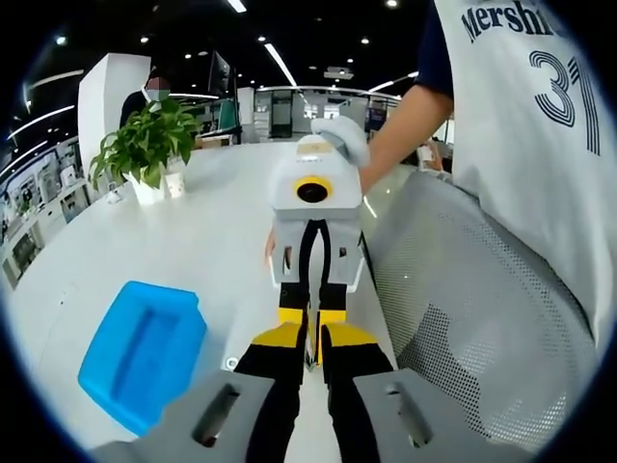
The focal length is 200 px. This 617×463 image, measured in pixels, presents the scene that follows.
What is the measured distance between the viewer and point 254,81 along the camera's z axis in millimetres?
4469

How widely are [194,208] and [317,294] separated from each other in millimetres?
406

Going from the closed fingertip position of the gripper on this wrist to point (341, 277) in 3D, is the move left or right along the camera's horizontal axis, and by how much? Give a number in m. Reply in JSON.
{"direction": "right", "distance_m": 0.020}

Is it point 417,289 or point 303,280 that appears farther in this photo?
point 417,289

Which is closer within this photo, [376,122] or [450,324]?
[450,324]

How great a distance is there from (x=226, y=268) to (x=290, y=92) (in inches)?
236.01

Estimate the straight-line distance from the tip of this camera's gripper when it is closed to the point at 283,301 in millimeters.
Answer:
50

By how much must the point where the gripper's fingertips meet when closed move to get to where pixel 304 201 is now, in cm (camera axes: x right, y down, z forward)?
(-0.9, -8.2, 3.6)

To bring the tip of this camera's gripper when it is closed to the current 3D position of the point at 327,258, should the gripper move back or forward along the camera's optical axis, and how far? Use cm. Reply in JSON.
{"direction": "forward", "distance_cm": 5.9}

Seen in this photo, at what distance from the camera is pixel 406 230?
28.4 cm

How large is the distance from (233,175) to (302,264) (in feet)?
2.227

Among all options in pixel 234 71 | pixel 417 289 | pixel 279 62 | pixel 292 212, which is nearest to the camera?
pixel 292 212

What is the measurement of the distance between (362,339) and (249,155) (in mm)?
1162

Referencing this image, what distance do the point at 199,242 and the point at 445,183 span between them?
0.422 meters

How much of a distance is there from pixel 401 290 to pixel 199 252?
33.4cm

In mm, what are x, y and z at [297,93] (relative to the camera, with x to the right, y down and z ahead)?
(-413, -3921, 4742)

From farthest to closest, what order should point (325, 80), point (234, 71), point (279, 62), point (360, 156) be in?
point (325, 80) → point (279, 62) → point (234, 71) → point (360, 156)

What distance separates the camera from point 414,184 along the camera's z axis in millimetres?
280

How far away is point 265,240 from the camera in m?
0.362

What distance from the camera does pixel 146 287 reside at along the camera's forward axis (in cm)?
17.8

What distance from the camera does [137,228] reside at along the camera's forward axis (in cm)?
38.0

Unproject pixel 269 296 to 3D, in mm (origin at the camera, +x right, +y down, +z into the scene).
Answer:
(-56, 83, 253)

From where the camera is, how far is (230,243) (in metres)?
0.350

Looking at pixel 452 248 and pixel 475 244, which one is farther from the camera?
pixel 452 248

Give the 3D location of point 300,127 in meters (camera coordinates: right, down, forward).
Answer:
(-0.338, -3.009, 5.288)

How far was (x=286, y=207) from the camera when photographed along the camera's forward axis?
166 mm

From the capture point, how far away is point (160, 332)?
0.584 feet
